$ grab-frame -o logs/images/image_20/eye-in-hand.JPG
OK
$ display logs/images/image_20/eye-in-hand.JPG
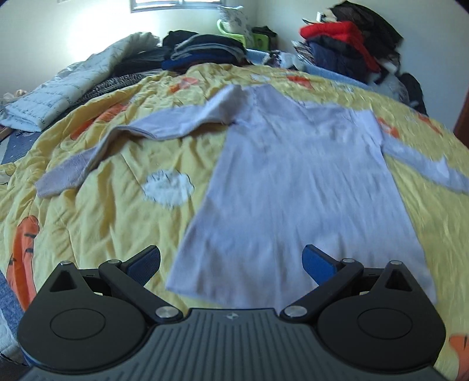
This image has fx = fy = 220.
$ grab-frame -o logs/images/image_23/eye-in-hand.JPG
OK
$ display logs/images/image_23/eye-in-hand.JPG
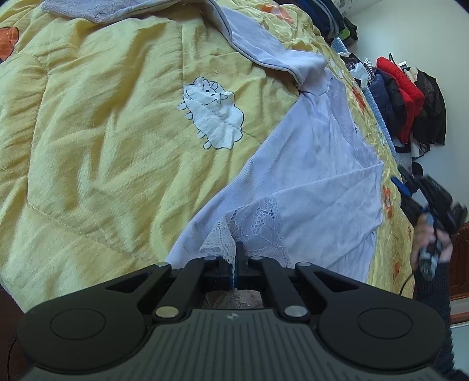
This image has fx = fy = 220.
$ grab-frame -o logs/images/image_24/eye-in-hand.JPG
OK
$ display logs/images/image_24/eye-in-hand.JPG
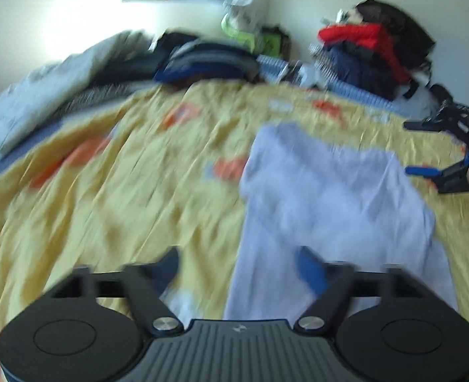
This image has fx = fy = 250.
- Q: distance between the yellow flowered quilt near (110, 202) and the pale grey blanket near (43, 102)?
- 54.9 cm.
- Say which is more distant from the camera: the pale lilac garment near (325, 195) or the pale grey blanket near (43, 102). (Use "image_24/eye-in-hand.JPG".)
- The pale grey blanket.
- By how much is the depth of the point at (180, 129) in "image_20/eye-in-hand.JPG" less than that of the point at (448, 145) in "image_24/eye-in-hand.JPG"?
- 22.9 cm.
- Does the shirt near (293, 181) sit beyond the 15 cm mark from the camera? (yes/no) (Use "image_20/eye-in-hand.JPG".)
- Yes.
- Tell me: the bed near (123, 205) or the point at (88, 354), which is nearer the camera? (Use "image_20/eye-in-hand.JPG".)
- The point at (88, 354).
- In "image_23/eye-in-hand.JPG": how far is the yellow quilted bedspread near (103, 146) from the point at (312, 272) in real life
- 13.5 cm.
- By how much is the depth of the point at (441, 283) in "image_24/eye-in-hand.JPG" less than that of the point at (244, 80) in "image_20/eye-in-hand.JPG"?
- 35.1 cm.
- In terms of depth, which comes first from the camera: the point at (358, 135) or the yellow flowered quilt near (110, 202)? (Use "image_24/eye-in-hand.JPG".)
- The yellow flowered quilt near (110, 202).
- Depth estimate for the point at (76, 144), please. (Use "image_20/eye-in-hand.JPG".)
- 35.5 cm.
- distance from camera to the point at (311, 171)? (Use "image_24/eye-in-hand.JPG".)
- 37.0 cm.
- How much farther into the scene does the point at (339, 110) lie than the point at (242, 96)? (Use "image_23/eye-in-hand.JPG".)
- 16.8 cm.
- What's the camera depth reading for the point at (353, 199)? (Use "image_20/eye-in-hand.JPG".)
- 26.5 cm.
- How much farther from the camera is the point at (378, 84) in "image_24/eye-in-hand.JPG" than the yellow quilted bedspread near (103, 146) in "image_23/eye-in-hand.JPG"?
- 117.9 cm.
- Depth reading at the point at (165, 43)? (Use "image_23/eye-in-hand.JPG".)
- 15.8 cm.
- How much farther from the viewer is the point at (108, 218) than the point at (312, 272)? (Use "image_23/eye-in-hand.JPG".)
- 2.9 cm.
